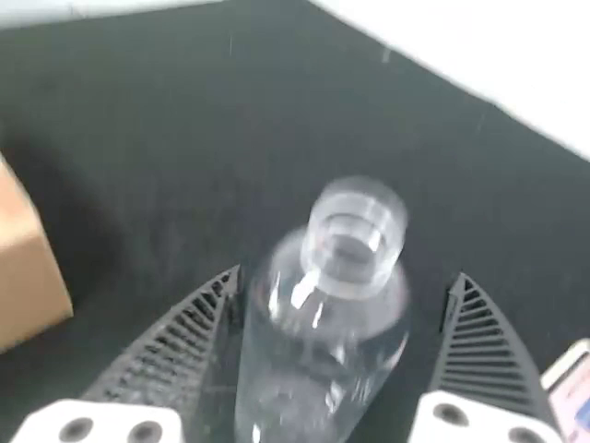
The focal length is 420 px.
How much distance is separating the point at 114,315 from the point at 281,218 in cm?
9.6

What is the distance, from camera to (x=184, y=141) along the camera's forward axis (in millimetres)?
263

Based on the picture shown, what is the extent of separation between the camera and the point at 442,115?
1.081 feet

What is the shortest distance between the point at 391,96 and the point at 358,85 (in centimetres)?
2.9

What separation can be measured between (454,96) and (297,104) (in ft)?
0.455

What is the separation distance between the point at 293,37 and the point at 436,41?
0.515 feet

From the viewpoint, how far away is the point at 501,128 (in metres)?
0.327

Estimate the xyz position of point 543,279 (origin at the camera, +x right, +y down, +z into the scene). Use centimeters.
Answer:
(13.8, 3.4, 22.9)

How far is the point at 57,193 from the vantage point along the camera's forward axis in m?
0.228

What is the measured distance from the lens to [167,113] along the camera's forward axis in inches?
11.01

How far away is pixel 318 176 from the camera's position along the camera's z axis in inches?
10.20

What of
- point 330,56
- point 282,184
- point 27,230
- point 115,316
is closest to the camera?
point 27,230

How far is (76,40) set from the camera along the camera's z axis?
0.331 m

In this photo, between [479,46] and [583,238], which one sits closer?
[583,238]

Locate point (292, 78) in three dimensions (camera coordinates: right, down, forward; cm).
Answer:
(0.3, -11.0, 33.7)

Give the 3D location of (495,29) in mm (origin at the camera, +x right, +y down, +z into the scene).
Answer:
(193, -175, 393)

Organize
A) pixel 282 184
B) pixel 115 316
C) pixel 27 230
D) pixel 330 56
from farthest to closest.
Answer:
pixel 330 56
pixel 282 184
pixel 115 316
pixel 27 230

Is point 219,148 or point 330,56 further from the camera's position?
point 330,56

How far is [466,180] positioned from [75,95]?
0.267 metres

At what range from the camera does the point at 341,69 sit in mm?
358

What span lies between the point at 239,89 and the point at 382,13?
0.241m

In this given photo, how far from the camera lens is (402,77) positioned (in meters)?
0.363

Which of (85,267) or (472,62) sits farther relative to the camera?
(472,62)
